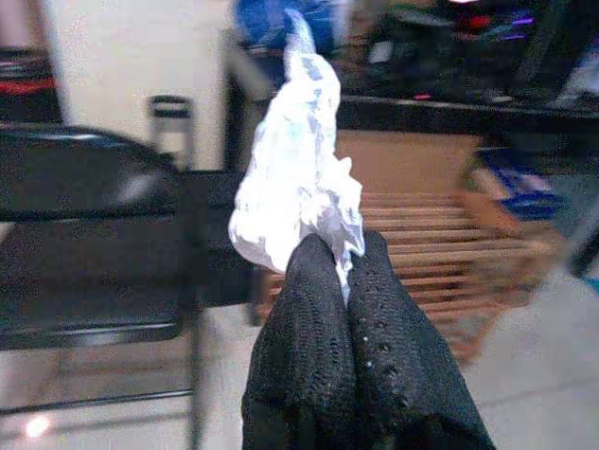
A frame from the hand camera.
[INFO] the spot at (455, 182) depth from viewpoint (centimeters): 101.4
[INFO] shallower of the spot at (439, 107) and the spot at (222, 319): spot at (439, 107)
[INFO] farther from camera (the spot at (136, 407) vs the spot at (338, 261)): spot at (136, 407)
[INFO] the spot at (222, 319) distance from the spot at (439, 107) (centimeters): 77.9
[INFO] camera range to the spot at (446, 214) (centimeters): 88.1
